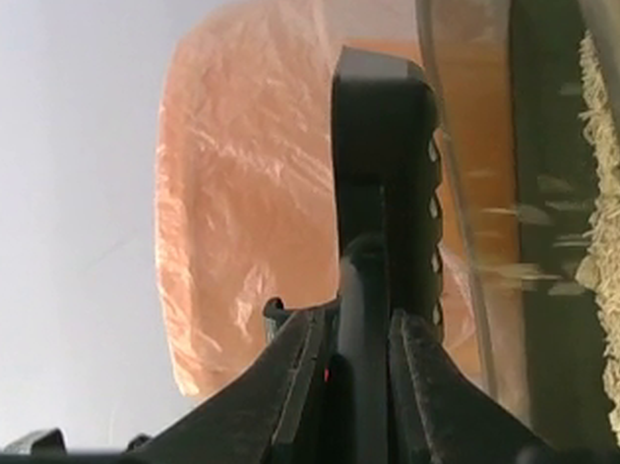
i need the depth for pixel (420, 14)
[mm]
358 mm
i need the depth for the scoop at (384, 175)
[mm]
177 mm
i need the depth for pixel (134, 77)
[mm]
878 mm
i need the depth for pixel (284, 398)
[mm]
97 mm
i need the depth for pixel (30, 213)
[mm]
901 mm
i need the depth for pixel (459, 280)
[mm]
387 mm
